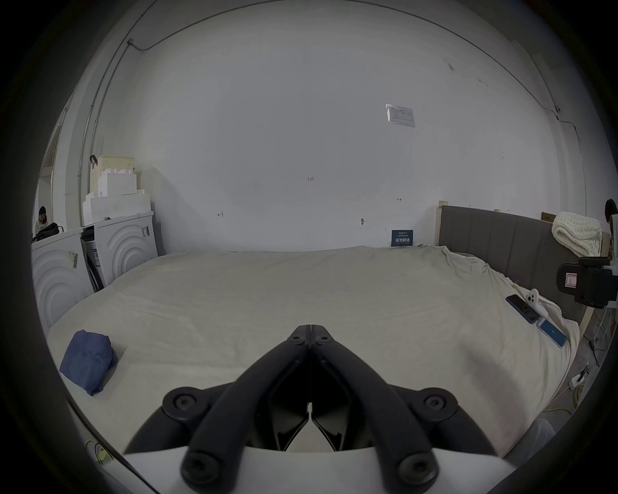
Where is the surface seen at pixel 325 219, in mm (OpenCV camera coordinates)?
(106, -186, 1189)

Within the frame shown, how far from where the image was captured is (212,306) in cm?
51.0

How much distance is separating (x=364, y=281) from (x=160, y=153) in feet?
5.79

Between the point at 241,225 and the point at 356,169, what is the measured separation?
859 millimetres

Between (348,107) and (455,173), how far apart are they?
0.97 metres

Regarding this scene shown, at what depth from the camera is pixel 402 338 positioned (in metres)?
0.37

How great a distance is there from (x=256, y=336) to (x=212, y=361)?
0.13 m

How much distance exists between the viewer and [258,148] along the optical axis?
3.520ft

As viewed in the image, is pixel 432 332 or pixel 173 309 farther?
pixel 173 309

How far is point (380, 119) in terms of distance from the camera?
3.290ft

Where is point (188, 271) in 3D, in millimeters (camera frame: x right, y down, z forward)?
(-613, 119, 788)

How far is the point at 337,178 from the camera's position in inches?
44.14

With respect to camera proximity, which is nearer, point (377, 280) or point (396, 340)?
point (396, 340)

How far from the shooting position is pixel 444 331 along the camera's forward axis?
0.36 m

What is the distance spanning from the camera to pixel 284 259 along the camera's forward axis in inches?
38.65

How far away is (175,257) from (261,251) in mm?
602

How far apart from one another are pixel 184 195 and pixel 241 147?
57.9 centimetres

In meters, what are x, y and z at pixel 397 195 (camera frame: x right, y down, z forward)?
(0.603, -0.365, 1.138)

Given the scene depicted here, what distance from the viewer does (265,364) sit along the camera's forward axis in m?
0.07

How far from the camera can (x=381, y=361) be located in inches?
12.51

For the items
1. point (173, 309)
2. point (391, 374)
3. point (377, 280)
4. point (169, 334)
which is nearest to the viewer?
point (391, 374)

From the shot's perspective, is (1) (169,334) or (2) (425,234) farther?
(2) (425,234)

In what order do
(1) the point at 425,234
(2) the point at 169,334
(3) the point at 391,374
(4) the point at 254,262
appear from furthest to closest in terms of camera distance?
(1) the point at 425,234 → (4) the point at 254,262 → (2) the point at 169,334 → (3) the point at 391,374
